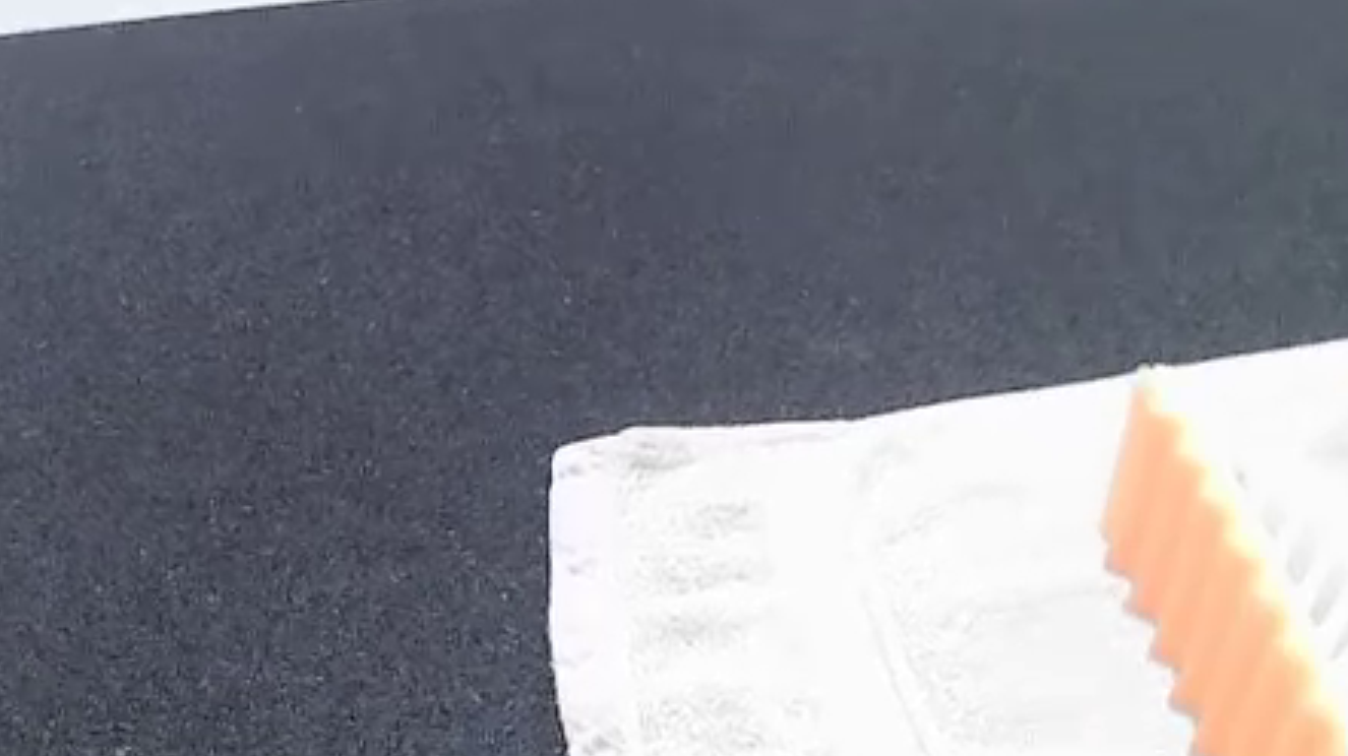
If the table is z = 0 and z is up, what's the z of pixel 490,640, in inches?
0 inches

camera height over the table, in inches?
11 inches

